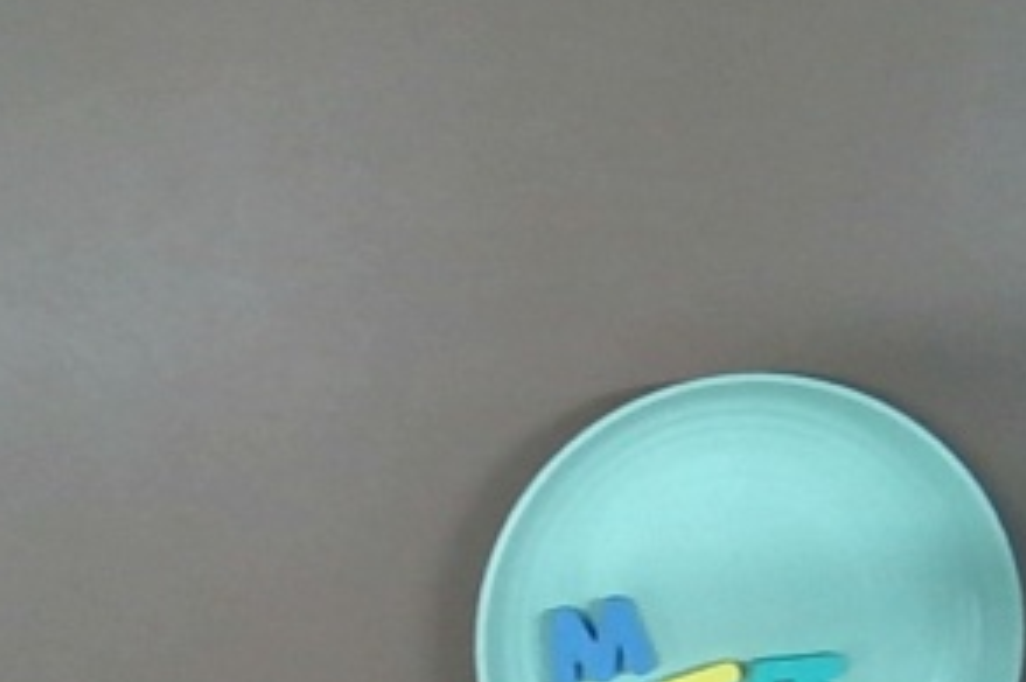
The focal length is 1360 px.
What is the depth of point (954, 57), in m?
0.491
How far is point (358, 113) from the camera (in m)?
0.503
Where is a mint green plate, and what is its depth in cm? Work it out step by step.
Location: (775, 512)
Endpoints: (477, 638), (1024, 638)
Apparent size = 1024 - 477 = 547 px
Actual size ≈ 19.9 cm
Distance = focal length * actual size / apparent size = 1360 * 19.9 / 547 = 49.5 cm
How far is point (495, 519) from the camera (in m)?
0.521
